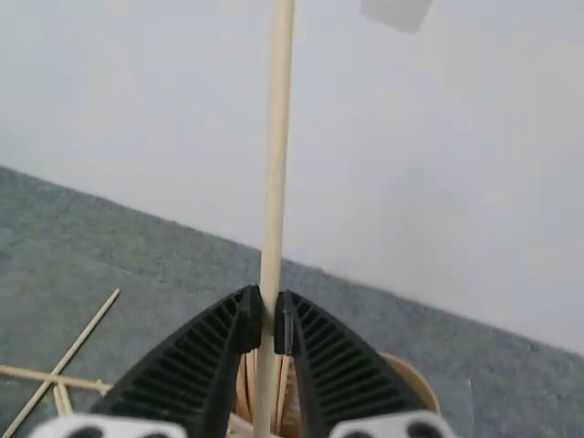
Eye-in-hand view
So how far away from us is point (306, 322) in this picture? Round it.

Around 11 cm

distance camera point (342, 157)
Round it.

Around 48 cm

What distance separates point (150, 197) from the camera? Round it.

Around 58 cm

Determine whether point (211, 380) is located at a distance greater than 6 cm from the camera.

Yes

